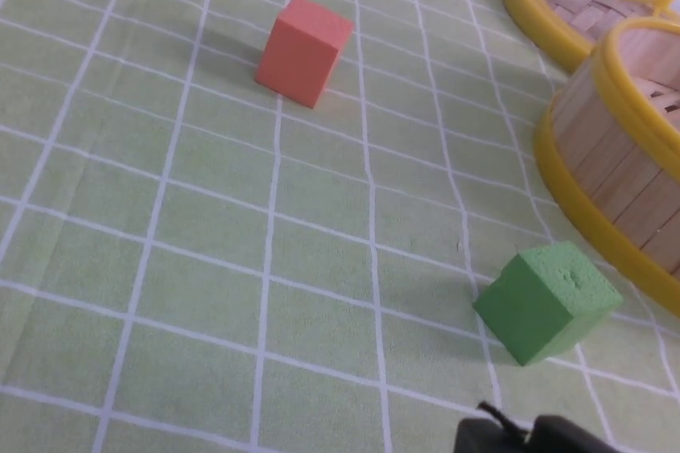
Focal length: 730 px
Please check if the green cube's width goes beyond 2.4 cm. yes
